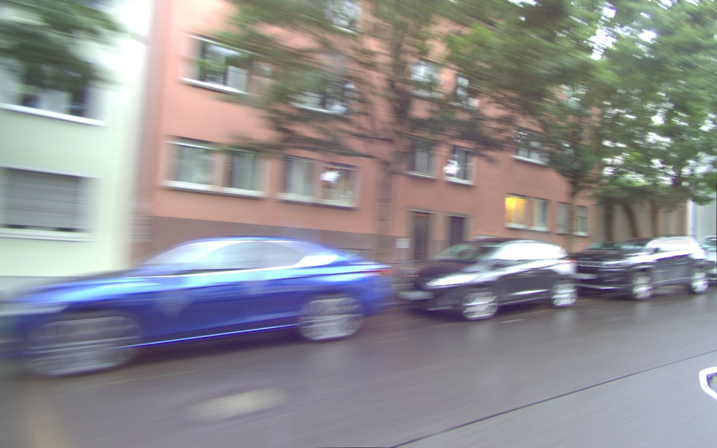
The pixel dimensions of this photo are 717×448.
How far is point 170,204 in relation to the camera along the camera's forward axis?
1014 cm

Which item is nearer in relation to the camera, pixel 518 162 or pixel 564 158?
pixel 564 158

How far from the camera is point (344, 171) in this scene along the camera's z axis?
53.9 feet

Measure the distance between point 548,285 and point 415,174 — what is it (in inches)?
281

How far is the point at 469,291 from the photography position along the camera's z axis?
21.2 ft

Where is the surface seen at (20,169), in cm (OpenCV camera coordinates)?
(-808, -131, 873)

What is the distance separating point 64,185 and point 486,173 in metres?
14.0

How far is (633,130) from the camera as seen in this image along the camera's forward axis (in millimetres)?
13474

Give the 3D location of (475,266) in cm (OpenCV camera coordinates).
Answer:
(205, 69, 662)

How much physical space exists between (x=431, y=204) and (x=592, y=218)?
9.86 metres

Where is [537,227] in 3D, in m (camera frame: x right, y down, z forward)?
(7.90, 0.03, 16.44)

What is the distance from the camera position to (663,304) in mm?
7696

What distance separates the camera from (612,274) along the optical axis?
8.78 m

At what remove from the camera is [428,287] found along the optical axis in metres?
6.68

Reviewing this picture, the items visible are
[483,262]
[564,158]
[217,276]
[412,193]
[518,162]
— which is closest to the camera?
[217,276]

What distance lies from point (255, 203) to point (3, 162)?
5742mm

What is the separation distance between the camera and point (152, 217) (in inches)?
391

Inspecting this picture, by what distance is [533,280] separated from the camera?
7317mm

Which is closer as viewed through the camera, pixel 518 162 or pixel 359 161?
pixel 359 161

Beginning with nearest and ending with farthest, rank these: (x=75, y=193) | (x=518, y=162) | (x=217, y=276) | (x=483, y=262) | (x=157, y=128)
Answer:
(x=217, y=276) → (x=483, y=262) → (x=75, y=193) → (x=157, y=128) → (x=518, y=162)

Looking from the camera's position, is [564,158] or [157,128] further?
[564,158]

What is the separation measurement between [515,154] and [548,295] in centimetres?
1006

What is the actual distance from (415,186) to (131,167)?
9.03 metres
